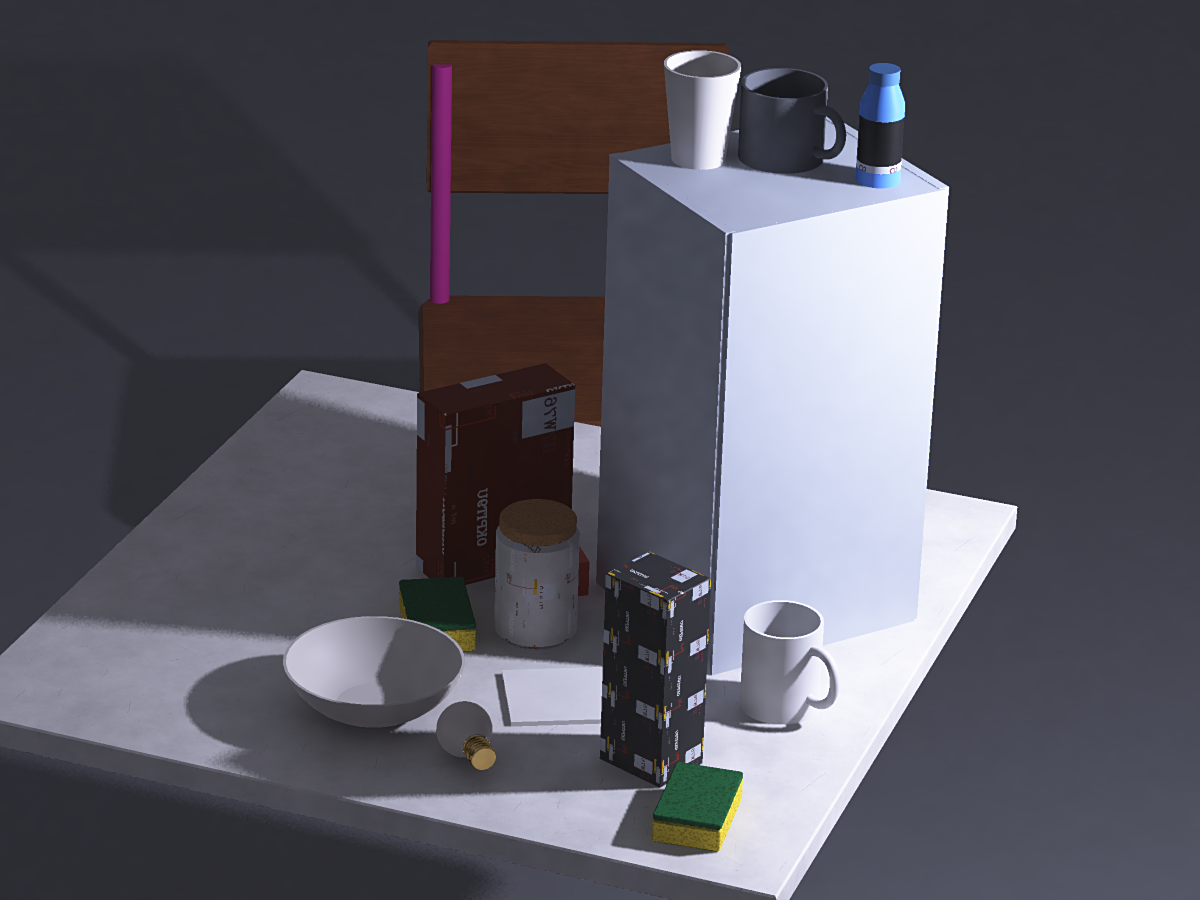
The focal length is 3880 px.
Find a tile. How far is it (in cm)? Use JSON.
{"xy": [553, 696], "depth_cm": 385.0}
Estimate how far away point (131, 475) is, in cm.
606.3
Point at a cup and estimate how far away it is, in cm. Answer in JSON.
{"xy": [700, 106], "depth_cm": 379.3}
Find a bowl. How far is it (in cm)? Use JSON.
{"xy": [373, 669], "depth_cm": 387.8}
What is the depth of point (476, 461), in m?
4.003
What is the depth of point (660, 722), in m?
3.680
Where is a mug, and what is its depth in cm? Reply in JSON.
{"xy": [784, 663], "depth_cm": 379.3}
